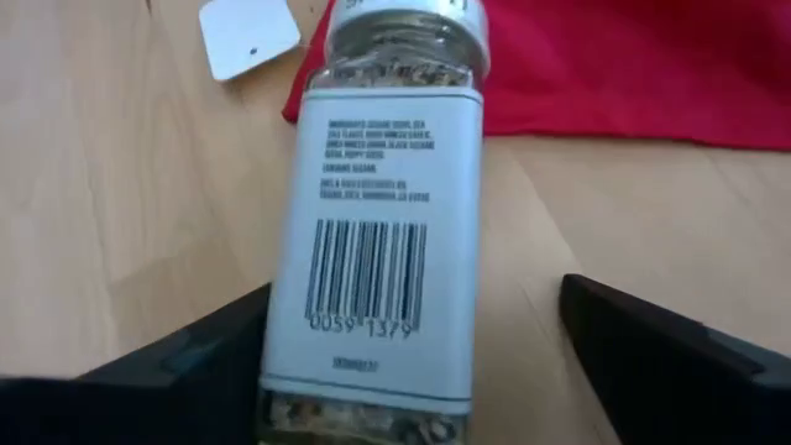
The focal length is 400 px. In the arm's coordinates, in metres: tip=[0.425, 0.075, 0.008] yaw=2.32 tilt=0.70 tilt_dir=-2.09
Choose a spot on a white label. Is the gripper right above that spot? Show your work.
White label: at (370, 235)
Where the gripper would land: (434, 291)
Error right in the picture ≈ -0.008 m
Error up in the picture ≈ 0.006 m
Picture right, in the arm's axes = (cos(yaw), sin(yaw)) = (cos(2.32), sin(2.32)) = (-0.681, 0.732)
Picture up, in the arm's axes = (-sin(yaw), cos(yaw)) = (-0.732, -0.681)
Move = error right · picture right + error up · picture up = -0.008 · (-0.681, 0.732) + 0.006 · (-0.732, -0.681) = (0.001, -0.010) m
New position = tip + move = (0.425, 0.075) + (0.001, -0.010) = (0.426, 0.065) m
Length of the move = √(0.001² + (-0.010)²) = 0.010 m
Lined up (within 0.02 m)? 0.010 < 0.02, so yes
